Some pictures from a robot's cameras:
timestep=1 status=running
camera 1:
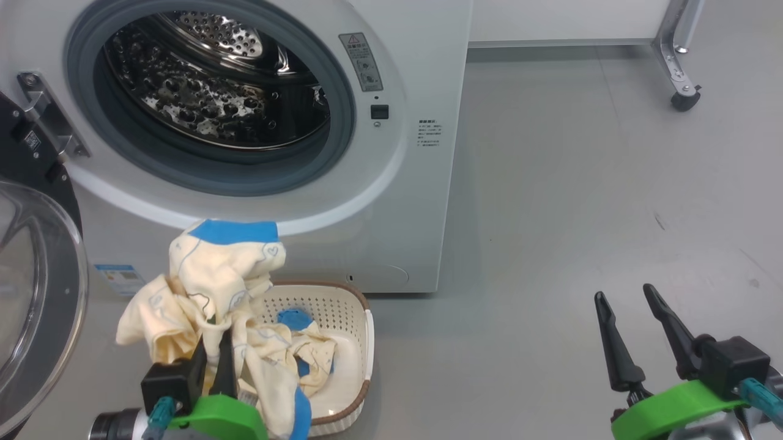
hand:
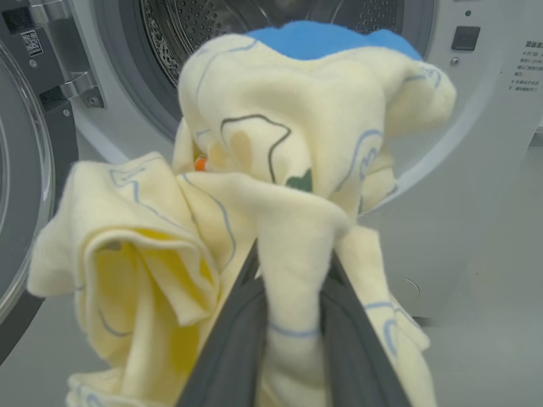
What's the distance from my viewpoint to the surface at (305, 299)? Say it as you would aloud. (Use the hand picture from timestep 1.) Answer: eighty millimetres
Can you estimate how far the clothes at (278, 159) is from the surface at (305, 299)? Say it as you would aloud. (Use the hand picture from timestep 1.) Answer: thirty-seven millimetres
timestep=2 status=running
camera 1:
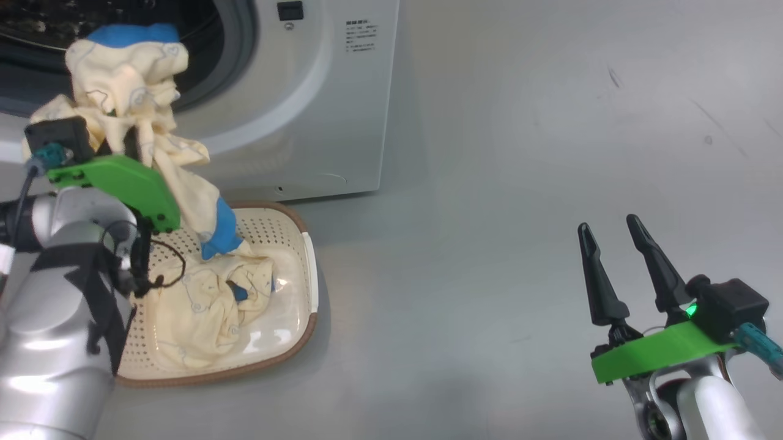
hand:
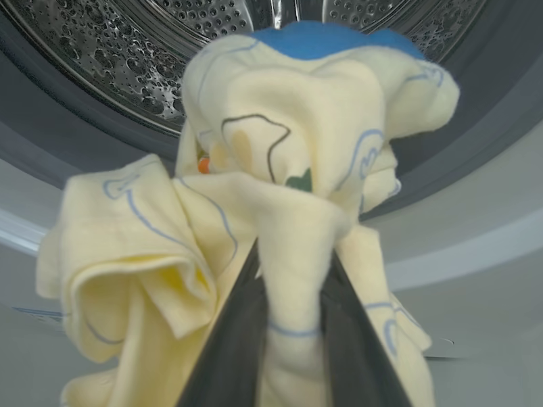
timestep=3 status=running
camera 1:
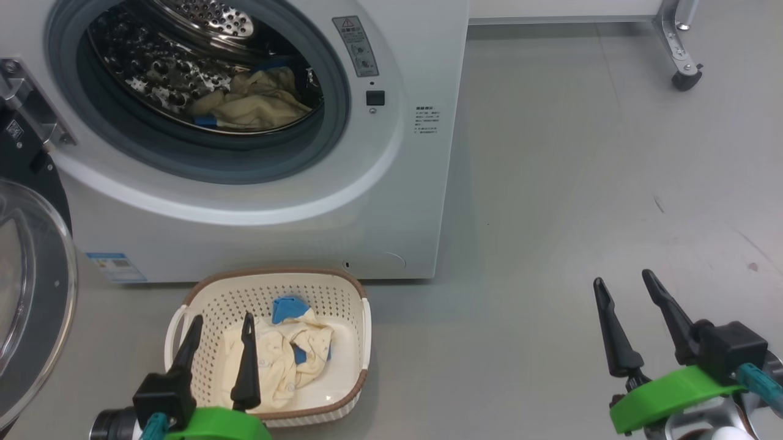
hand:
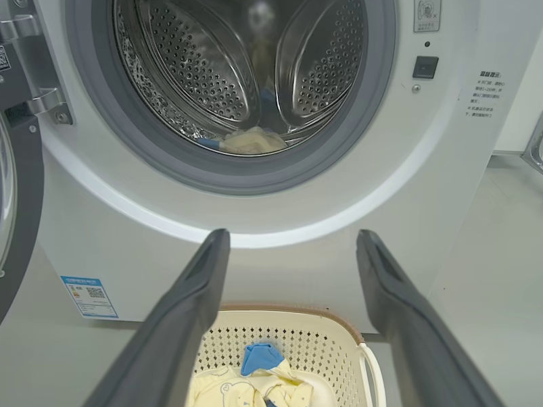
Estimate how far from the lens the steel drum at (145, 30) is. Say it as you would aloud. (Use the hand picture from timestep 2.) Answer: four hundred eighteen millimetres
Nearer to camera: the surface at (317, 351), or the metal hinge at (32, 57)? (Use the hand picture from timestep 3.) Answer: the metal hinge at (32, 57)
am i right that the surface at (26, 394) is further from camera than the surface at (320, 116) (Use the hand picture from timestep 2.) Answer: yes
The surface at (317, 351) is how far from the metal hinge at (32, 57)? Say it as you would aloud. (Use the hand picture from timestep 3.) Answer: five hundred fourteen millimetres
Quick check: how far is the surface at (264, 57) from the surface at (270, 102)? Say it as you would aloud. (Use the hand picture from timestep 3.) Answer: fifty-two millimetres
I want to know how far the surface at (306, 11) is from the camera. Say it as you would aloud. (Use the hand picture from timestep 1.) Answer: three hundred forty-two millimetres
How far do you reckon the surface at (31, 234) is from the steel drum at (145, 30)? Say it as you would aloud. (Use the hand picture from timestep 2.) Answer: two hundred eighty-six millimetres
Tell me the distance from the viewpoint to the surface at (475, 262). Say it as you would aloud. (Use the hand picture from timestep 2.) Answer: two hundred thirty millimetres
